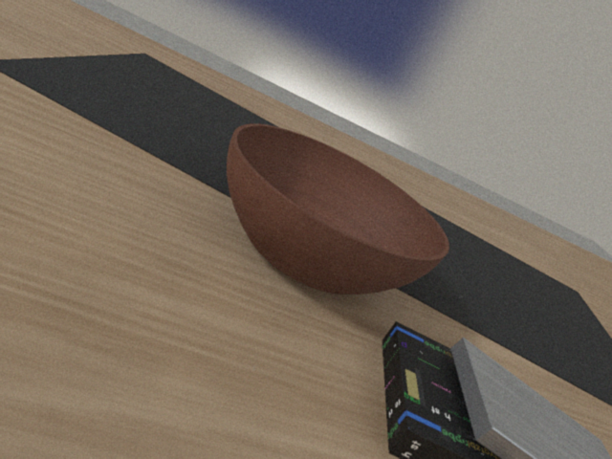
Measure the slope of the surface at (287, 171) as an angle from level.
58°.
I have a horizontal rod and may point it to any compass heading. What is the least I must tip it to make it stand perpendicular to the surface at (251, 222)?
33°.
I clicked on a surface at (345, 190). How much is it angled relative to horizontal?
62°.
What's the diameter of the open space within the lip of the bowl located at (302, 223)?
0.133 m.
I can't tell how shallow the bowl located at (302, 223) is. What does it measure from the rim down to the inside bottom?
0.044 m.
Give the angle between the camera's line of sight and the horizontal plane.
23°.
